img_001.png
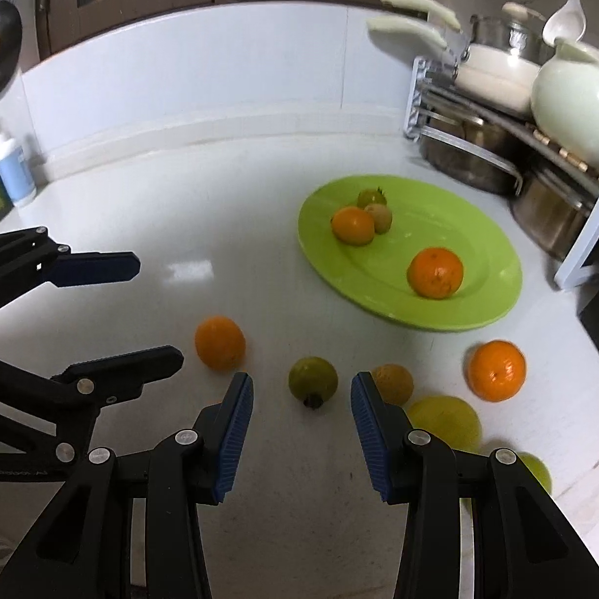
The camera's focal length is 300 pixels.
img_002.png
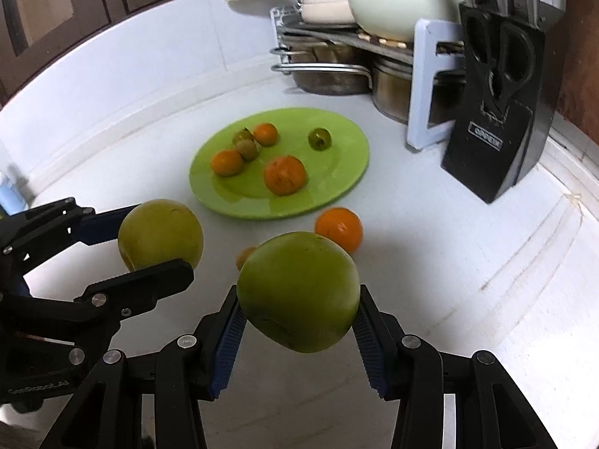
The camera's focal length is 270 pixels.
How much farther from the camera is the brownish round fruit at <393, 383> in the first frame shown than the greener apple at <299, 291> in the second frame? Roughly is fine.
8 cm.
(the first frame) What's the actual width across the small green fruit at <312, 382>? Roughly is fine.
3 cm.
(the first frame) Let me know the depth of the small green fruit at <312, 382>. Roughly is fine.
16 cm.
